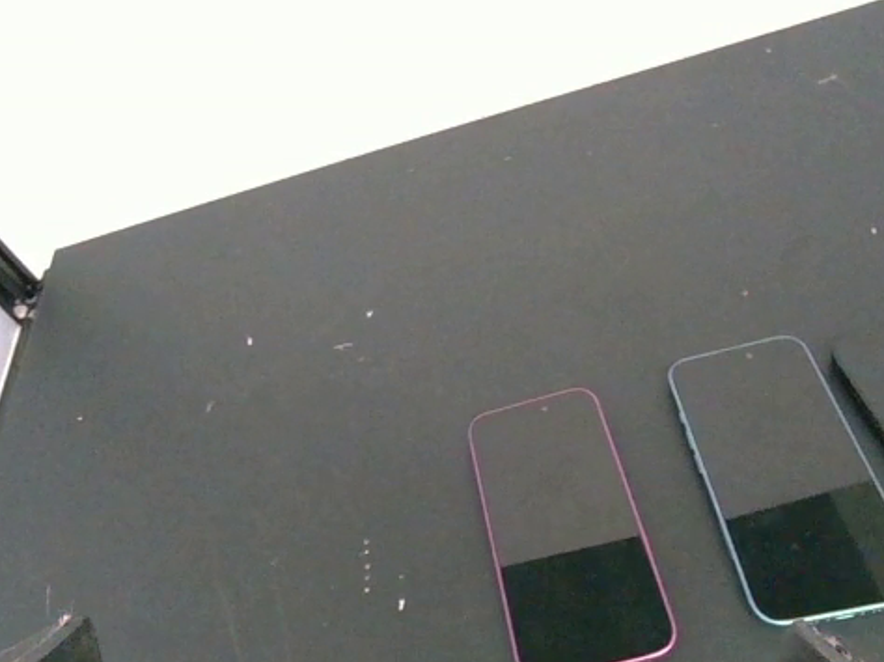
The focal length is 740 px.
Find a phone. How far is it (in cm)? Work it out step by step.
Position in the image: (588, 610)
Endpoints: (492, 554), (639, 518)
Apparent span = √((639 − 492)² + (554 − 518)²) = 151 px
True span ≈ 7.3 cm
Distance = focal length × true span / apparent span = 740 × 7.3 / 151 = 35.8 cm
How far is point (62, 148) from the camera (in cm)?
56.2
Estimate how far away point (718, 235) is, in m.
0.45
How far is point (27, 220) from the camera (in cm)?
60.8
